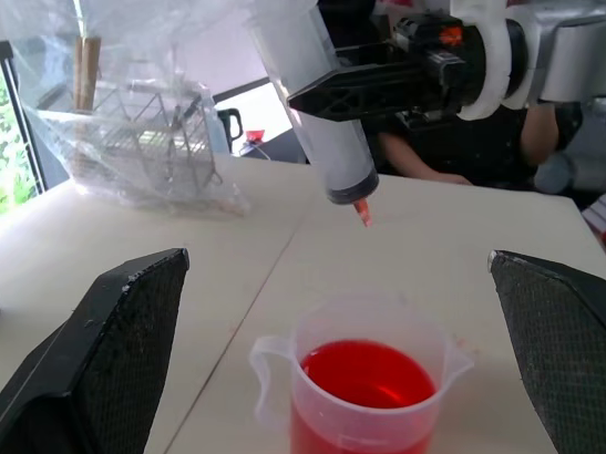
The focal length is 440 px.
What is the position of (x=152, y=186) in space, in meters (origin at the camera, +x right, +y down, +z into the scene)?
(-0.183, -0.049, 0.531)

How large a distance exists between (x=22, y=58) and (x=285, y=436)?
18.69 inches

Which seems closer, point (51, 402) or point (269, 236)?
point (51, 402)

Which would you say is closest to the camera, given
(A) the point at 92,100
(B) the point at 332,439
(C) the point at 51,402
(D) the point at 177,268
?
(C) the point at 51,402

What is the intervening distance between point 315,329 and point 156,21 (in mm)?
382

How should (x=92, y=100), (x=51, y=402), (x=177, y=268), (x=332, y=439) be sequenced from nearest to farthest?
(x=51, y=402)
(x=177, y=268)
(x=332, y=439)
(x=92, y=100)

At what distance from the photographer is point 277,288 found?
1.466ft

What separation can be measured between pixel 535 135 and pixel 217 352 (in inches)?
36.69

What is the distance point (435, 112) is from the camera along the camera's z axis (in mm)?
256

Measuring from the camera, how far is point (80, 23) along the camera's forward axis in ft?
1.479

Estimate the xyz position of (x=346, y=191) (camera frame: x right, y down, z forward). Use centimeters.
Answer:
(2.9, -2.4, 30.0)

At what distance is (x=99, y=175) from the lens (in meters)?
0.568

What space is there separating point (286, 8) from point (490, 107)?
0.129 metres

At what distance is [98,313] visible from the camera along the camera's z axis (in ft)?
0.217

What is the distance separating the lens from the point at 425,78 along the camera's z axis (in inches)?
9.69

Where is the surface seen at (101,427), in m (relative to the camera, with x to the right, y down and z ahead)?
(-0.028, 0.028, 0.060)

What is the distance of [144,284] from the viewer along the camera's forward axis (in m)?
0.076

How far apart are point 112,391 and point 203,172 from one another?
1.676 ft

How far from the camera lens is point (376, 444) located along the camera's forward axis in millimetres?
221

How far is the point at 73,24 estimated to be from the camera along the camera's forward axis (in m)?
0.450

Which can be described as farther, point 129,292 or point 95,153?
point 95,153

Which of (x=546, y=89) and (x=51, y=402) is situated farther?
(x=546, y=89)

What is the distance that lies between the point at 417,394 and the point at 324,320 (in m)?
0.071
